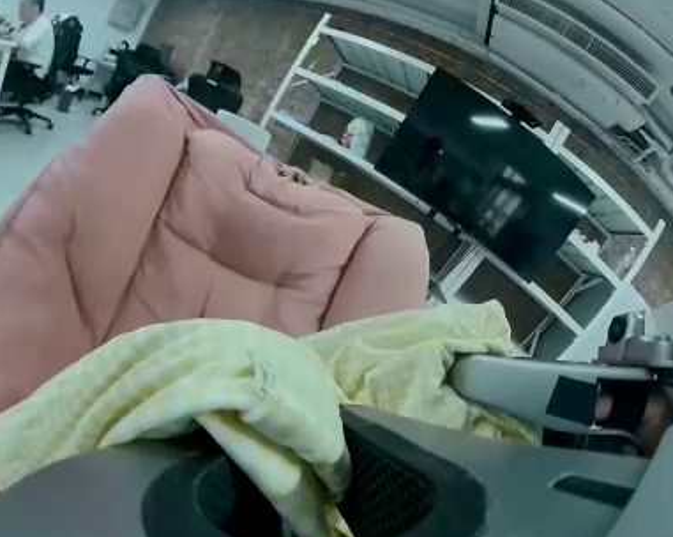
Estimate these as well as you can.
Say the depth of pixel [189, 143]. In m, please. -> 0.369
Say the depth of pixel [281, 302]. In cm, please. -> 46.8
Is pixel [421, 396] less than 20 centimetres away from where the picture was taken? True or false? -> True
